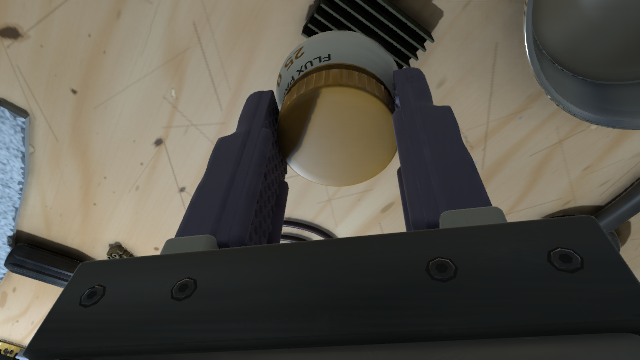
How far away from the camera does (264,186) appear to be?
4.75 inches

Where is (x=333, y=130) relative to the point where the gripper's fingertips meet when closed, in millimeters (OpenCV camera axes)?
(-2, 9, -16)

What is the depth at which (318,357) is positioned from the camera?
0.053 metres

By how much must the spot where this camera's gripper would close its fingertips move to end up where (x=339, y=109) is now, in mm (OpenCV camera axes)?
(0, 3, -21)

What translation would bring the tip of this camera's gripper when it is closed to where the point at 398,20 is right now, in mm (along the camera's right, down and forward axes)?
(35, -59, 57)

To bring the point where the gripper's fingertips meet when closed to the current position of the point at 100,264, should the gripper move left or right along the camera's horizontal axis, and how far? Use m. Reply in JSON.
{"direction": "left", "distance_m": 0.050}

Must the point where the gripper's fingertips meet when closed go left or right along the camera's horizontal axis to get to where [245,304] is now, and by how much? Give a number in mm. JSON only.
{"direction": "left", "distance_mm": 19}

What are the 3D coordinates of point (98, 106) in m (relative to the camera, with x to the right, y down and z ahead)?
(-0.145, -0.048, 0.254)

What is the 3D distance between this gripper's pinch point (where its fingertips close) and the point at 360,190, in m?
0.146

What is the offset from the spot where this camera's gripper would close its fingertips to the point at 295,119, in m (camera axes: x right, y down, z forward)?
(-0.015, 0.006, -0.018)

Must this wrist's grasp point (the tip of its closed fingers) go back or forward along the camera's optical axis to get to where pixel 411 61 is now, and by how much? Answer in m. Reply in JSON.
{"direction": "forward", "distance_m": 0.074}

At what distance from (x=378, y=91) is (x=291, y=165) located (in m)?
0.042

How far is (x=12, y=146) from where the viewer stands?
0.273 m

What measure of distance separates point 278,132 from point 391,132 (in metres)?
0.039

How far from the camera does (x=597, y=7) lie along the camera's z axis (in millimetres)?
191

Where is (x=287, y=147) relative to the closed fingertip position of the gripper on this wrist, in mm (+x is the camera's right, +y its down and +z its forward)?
(-19, 14, -10)

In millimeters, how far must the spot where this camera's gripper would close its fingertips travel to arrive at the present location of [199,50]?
118

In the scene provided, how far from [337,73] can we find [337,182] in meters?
0.042

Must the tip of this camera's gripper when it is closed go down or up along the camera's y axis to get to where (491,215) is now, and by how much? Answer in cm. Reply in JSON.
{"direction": "down", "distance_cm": 3.3}

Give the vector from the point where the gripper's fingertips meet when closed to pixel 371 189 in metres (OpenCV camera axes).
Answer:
(0.032, 0.033, 0.139)
